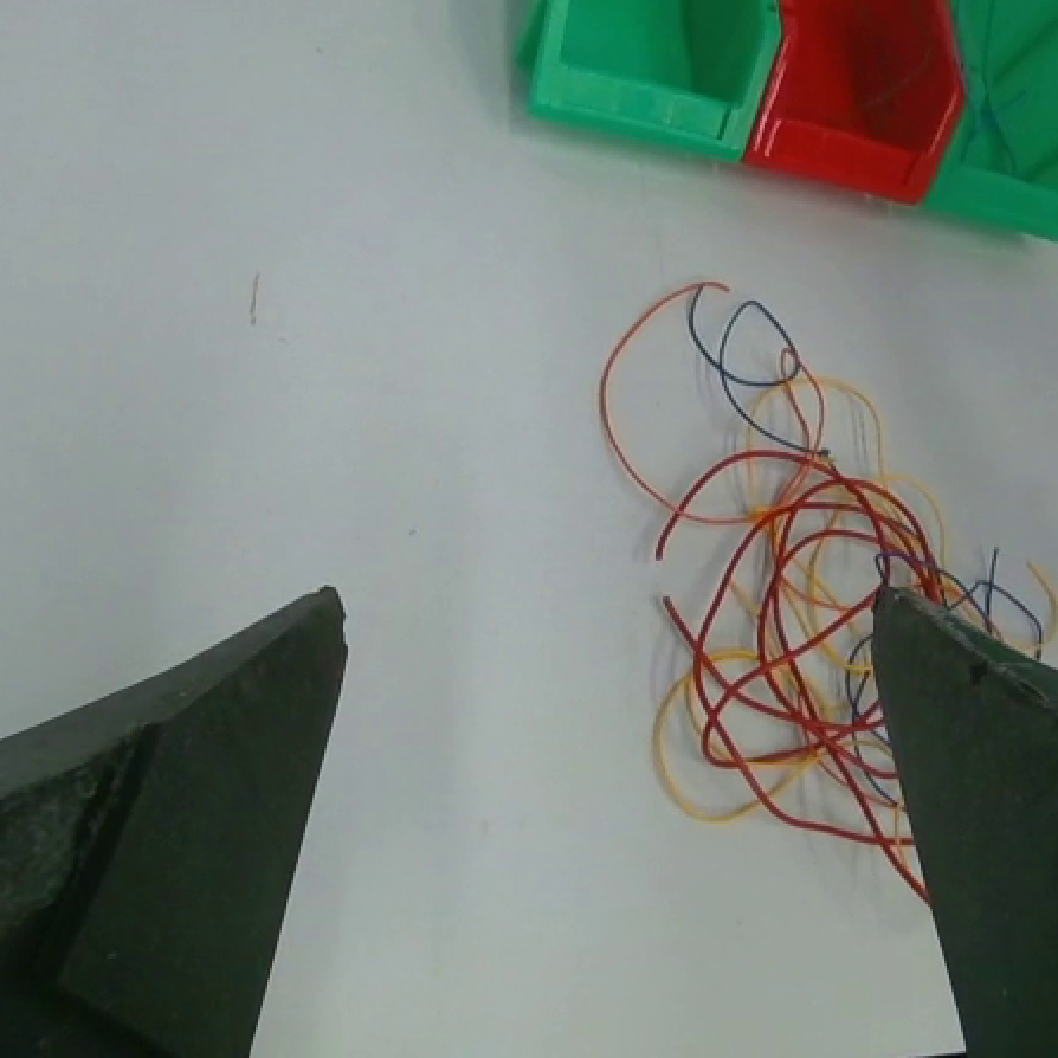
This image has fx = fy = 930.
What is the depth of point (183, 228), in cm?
40.1
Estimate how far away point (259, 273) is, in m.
0.408
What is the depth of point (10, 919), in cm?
6.7
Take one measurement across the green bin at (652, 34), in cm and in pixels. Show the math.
Physical size: about 13.3 cm
Opposite edges: (521, 41), (779, 41)
Size in pixels = 779 - 521 = 258 px
